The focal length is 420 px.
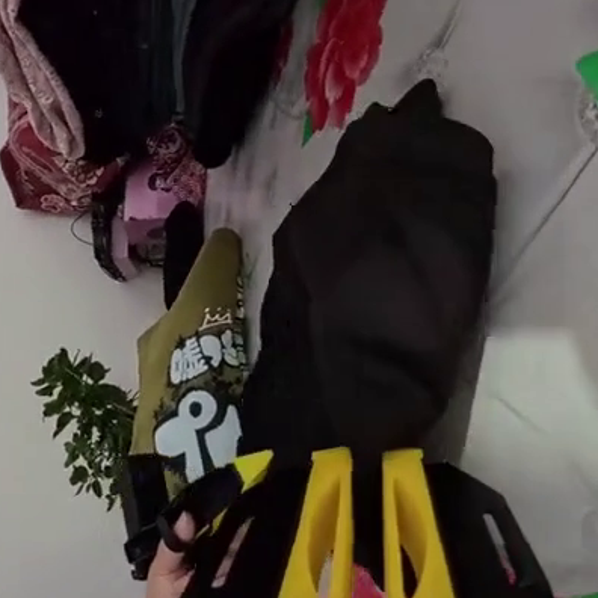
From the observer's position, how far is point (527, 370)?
0.446ft

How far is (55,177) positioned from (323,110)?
1.087 meters

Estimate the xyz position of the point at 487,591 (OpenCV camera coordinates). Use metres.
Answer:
(0.035, 0.051, 0.059)

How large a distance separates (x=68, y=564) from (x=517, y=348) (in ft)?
5.209

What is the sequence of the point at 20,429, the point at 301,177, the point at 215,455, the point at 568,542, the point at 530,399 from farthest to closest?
the point at 20,429 > the point at 215,455 > the point at 301,177 > the point at 530,399 > the point at 568,542

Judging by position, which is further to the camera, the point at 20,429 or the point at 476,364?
the point at 20,429

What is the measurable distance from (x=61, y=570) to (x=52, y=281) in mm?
974

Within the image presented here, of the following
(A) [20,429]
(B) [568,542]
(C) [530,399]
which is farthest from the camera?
(A) [20,429]

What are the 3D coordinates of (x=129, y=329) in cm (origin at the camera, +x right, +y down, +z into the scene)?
(-55.0, 7.3, 135.0)

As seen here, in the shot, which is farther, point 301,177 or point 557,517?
point 301,177

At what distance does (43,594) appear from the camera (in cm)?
110.3

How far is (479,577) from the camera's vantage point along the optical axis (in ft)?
0.203

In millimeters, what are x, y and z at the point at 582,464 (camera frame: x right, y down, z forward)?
(90, 46, 108)

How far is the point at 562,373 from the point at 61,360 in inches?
39.35

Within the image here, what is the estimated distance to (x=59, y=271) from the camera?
1.324m

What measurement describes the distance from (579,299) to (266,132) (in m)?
0.448

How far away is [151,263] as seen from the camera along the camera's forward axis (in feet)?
4.396

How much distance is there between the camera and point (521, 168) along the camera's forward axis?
5.62 inches

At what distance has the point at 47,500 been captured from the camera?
1.181 m

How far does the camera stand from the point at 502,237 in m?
0.152

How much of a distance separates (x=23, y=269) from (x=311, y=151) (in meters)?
1.304

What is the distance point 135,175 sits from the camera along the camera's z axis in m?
1.097

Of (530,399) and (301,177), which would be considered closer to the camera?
(530,399)
